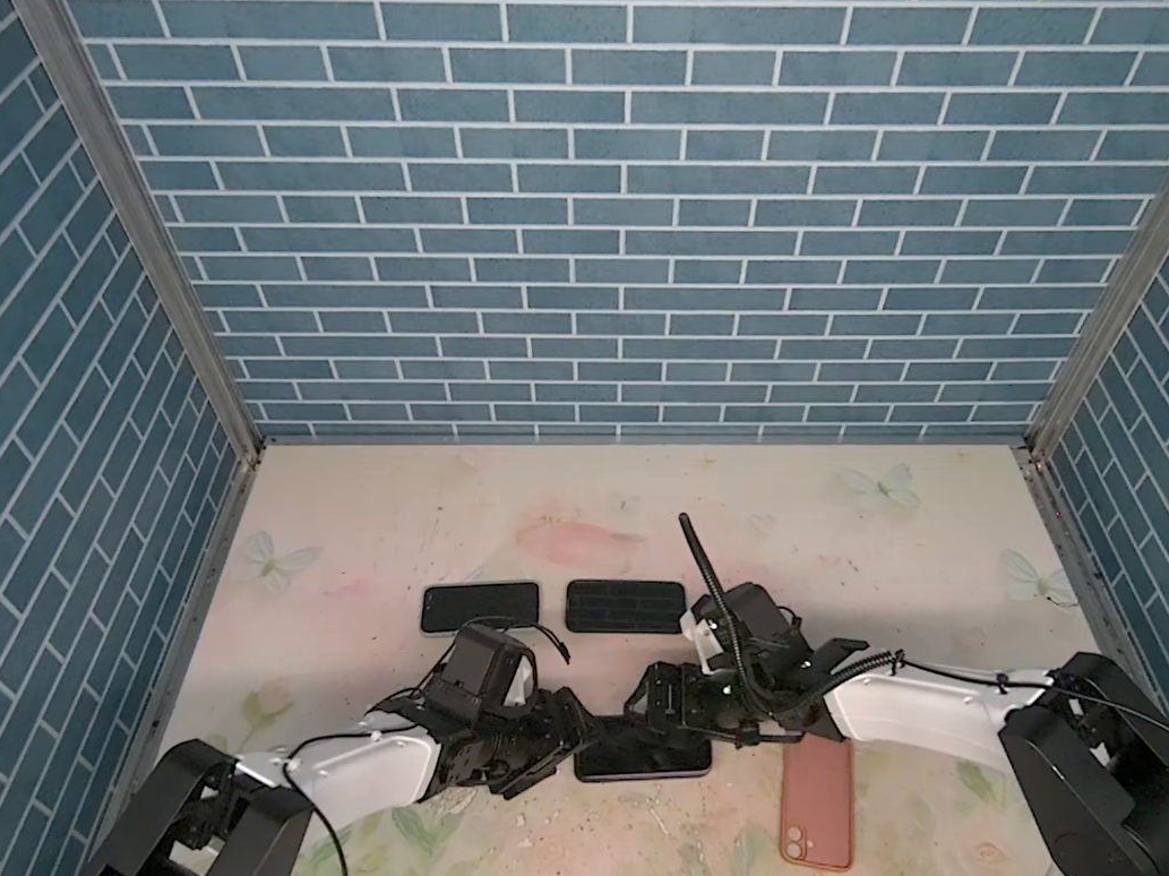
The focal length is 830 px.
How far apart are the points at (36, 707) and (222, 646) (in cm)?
23.1
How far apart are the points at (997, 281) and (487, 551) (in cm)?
74.7
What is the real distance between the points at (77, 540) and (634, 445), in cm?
71.7
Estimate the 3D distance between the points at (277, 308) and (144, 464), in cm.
26.2
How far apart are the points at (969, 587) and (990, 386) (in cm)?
32.2
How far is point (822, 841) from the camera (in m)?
0.871
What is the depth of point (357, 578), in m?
1.084
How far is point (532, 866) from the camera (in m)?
0.852
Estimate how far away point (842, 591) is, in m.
1.078
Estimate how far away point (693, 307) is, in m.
1.086
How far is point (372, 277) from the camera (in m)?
1.063
